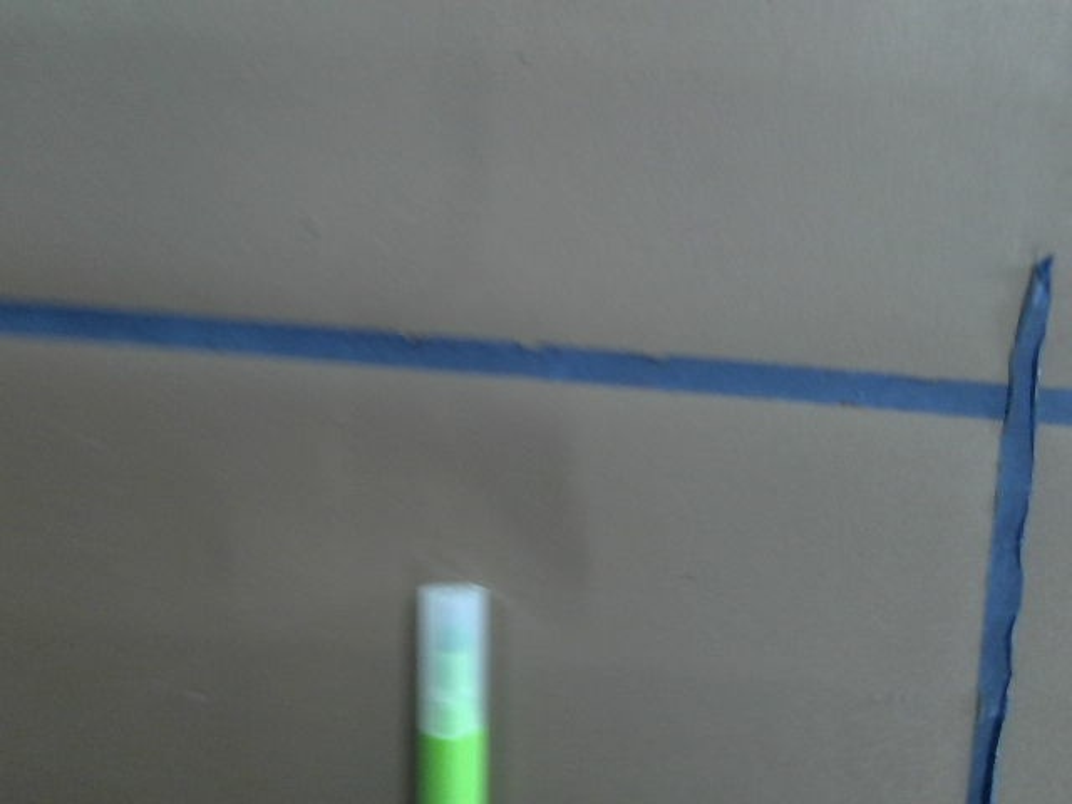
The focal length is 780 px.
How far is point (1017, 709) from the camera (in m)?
0.210
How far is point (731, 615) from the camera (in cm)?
20.9
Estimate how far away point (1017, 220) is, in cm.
21.0
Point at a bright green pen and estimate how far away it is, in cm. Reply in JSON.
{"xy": [454, 722], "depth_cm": 20.8}
